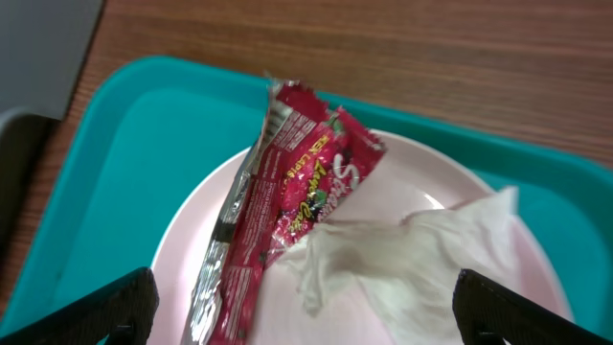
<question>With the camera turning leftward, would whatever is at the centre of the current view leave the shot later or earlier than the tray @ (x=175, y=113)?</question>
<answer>Earlier.</answer>
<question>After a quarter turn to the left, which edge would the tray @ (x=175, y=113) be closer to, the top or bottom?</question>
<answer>Bottom.</answer>
